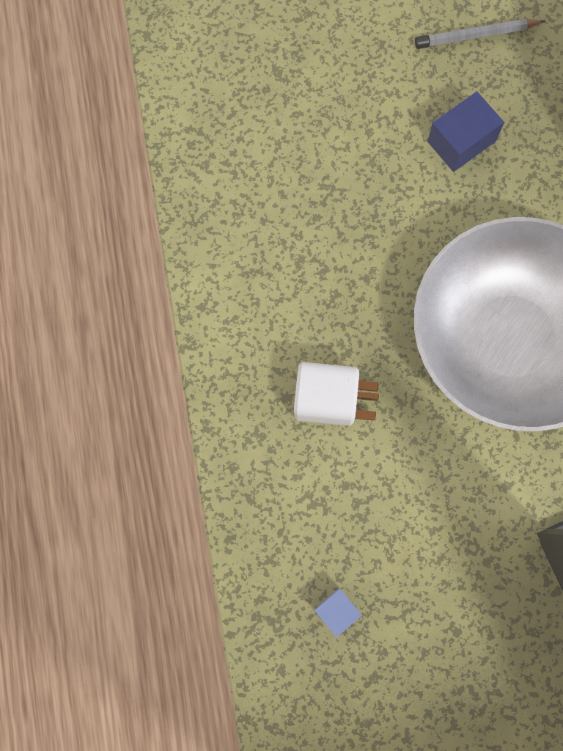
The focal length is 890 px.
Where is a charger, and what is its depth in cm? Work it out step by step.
Location: (331, 394)
Edges: (295, 390), (378, 398)
Span in pixels = sqrt((378 - 295)^2 + (398 - 390)^2) = 83 px
Actual span: about 6.0 cm
Depth = focal length * actual span / span in pixels = 890 * 6.0 / 83 = 64.3 cm
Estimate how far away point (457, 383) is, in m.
0.66
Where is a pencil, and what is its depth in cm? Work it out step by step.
Location: (475, 32)
Edges: (414, 43), (545, 21)
Span in pixels = sqrt((545 - 414)^2 + (43 - 21)^2) = 133 px
Actual span: about 10.8 cm
Depth = focal length * actual span / span in pixels = 890 * 10.8 / 133 = 72.3 cm
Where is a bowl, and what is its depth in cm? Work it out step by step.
Location: (497, 323)
Edges: (488, 221), (488, 422)
Span in pixels = 422 - 221 = 201 px
Actual span: about 14.8 cm
Depth = focal length * actual span / span in pixels = 890 * 14.8 / 201 = 65.5 cm
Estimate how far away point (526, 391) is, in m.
0.67
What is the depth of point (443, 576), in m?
0.65
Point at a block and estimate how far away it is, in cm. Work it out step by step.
Location: (465, 131)
Edges: (436, 152), (493, 110)
Span in pixels = sqrt((493 - 436)^2 + (152 - 110)^2) = 71 px
Actual span: about 5.3 cm
Depth = focal length * actual span / span in pixels = 890 * 5.3 / 71 = 66.4 cm
